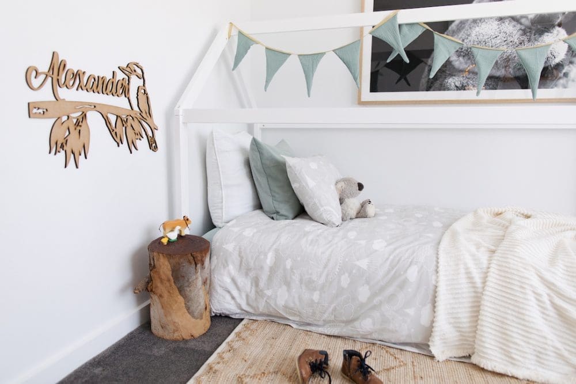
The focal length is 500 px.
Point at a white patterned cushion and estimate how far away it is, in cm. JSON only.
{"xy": [316, 187], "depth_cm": 228.1}
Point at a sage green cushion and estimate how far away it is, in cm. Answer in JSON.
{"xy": [273, 179], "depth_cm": 237.4}
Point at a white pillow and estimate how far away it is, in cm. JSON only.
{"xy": [229, 177], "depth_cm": 237.2}
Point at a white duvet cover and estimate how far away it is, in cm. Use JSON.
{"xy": [333, 273], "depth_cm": 200.9}
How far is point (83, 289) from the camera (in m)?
1.886
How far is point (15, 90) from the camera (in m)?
1.622
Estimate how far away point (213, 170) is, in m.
2.369
